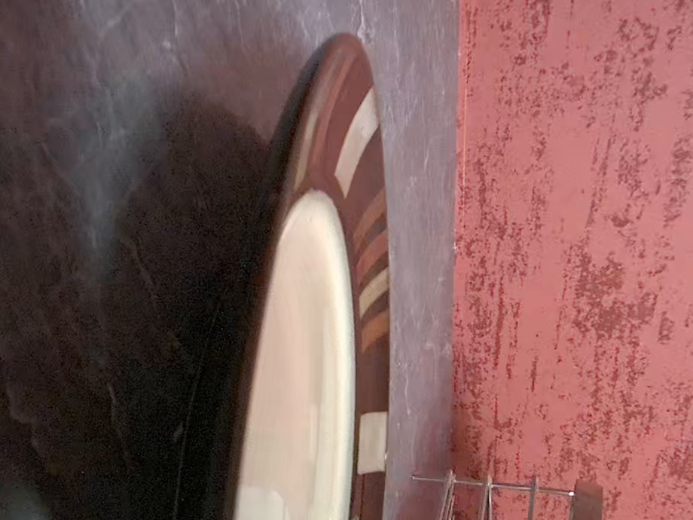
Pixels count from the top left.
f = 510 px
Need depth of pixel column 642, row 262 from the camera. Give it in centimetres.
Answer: 48 centimetres.
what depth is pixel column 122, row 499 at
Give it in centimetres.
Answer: 11 centimetres.
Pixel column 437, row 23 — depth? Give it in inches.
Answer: 14 inches.
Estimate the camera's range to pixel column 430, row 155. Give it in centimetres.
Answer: 38 centimetres.
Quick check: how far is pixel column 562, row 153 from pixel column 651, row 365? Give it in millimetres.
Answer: 183 millimetres.
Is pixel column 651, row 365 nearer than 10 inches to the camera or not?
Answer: Nope.
